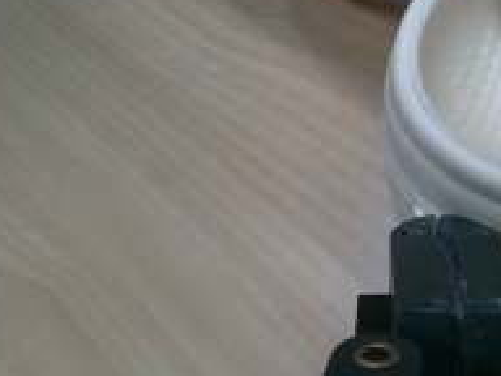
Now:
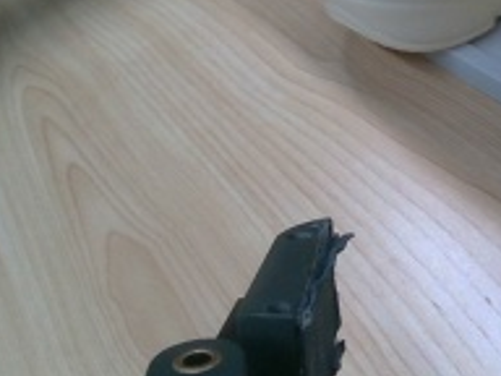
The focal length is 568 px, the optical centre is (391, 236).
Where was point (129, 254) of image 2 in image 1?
[26, 301]
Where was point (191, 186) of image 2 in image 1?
[105, 198]
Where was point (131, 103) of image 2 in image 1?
[7, 87]
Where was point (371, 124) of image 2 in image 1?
[343, 97]
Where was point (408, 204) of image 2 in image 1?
hidden
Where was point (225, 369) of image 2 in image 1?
on the gripper
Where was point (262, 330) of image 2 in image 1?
on the gripper
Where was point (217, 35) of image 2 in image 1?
out of view
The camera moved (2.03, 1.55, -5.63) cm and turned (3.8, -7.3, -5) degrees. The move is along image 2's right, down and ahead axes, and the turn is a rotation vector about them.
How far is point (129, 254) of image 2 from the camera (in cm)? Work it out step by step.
Match in image 1: (26, 301)
Lens distortion: small
With the camera's turn undone = (26, 301) rotated by (-3.8, 7.3, 5) degrees = (113, 306)
Parallax in y = 306 - 254 = 52 px
Pixels from centre = 306 - 236 = 70 px
Depth = (focal length × move down - pixels from centre × move ahead) / parallax = (568 × 1.55 - 70 × (-5.63)) / 52 = (880.4 - (-394.1)) / 52 = 1274.5 / 52 = 24.5 cm
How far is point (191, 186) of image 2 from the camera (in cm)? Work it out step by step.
Match in image 1: (105, 198)
Lens distortion: small
With the camera's turn undone = (105, 198) rotated by (-3.8, 7.3, 5) degrees = (194, 216)
Parallax in y = 216 - 186 = 30 px
Pixels from centre = 216 - 236 = -20 px
Depth = (focal length × move down - pixels from centre × move ahead) / parallax = (568 × 1.55 - (-20) × (-5.63)) / 30 = (880.4 - 112.6) / 30 = 767.8 / 30 = 25.6 cm
